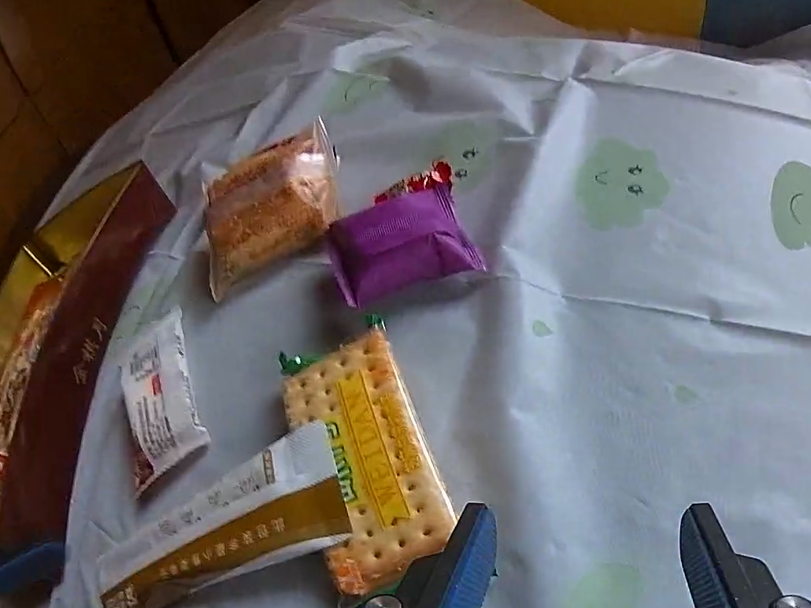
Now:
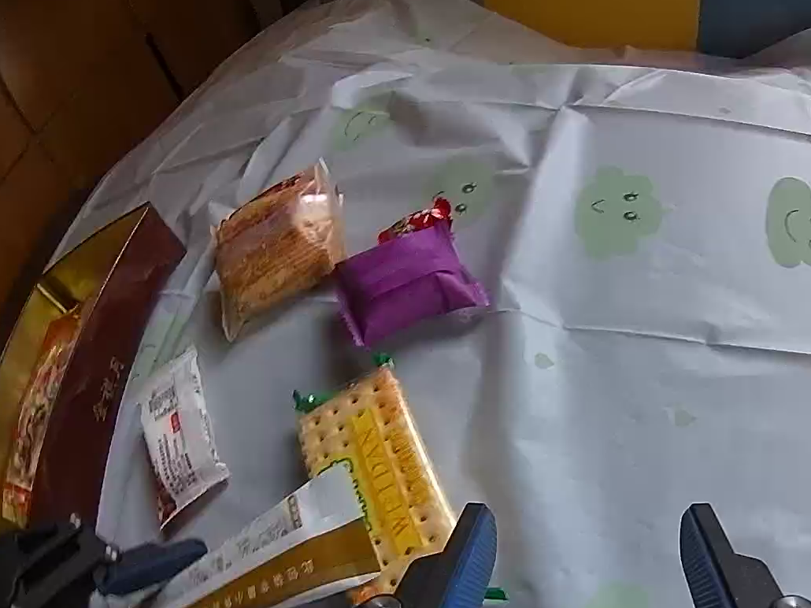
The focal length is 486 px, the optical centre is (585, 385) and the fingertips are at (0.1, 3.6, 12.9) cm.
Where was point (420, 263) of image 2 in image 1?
[418, 223]
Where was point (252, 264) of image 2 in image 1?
[243, 222]
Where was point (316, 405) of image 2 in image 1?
[302, 366]
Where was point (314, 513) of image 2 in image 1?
[289, 470]
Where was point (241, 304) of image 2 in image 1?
[229, 263]
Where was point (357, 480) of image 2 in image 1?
[343, 446]
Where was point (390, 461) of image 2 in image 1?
[379, 426]
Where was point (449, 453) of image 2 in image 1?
[441, 420]
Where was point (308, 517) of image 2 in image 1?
[282, 473]
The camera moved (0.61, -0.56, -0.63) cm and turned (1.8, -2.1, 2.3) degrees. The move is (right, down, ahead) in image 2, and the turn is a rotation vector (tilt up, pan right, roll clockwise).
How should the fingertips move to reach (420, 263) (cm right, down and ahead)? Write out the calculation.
Match in image 1: (418, 223)
Lens distortion: too large to triangulate
Depth: about 19.4 cm
Right of the camera: about -7.1 cm
Down from the camera: about -5.2 cm
From the fingertips = (right, down, depth) - fingertips = (-7.1, -5.2, 19.4) - (0.1, 3.6, 12.9) = (-7.2, -8.8, 6.5) cm
Is that point where the fingertips would close? no
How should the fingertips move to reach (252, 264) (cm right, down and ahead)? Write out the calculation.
Match in image 1: (243, 222)
Lens distortion: too large to triangulate
Depth: about 20.2 cm
Right of the camera: about -17.2 cm
Down from the camera: about -6.3 cm
From the fingertips = (right, down, depth) - fingertips = (-17.2, -6.3, 20.2) - (0.1, 3.6, 12.9) = (-17.3, -9.9, 7.3) cm
Is that point where the fingertips would close? no
